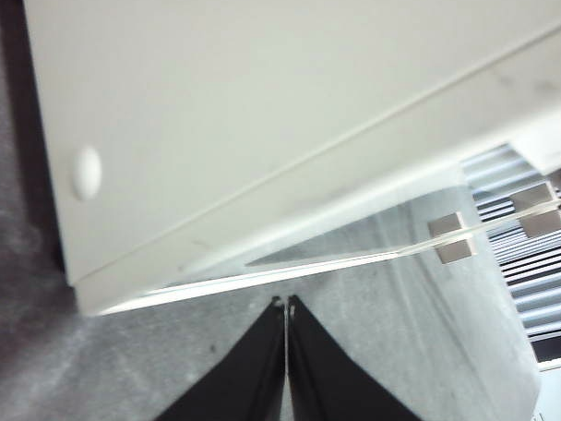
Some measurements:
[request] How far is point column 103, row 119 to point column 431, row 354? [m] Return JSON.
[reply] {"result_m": 0.425}
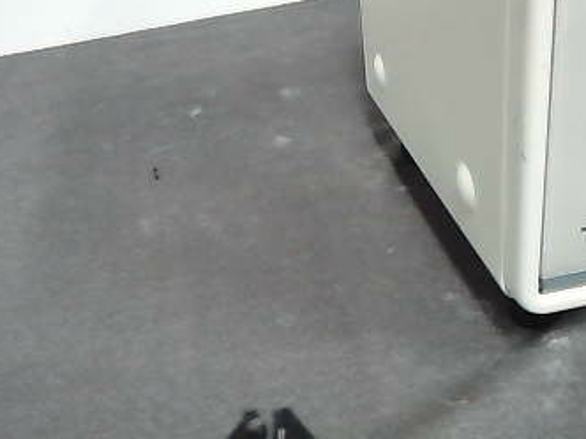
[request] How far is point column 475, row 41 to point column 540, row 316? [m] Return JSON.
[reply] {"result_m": 0.114}
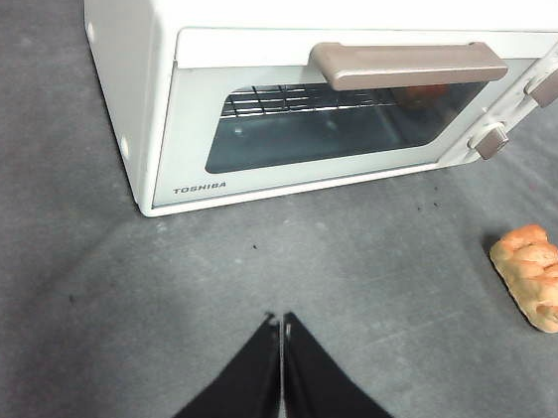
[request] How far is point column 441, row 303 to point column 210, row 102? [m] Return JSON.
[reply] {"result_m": 0.290}
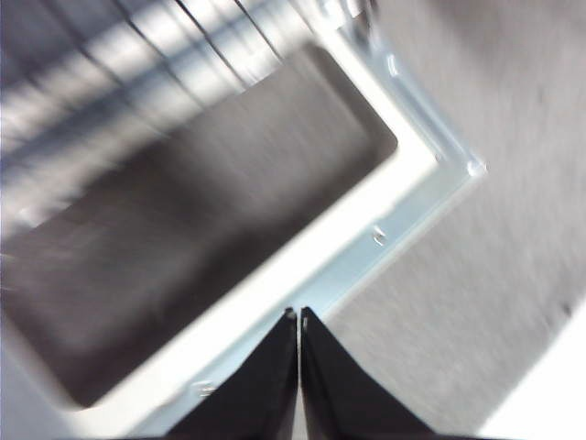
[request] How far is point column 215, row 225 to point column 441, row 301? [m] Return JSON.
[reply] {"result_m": 0.157}
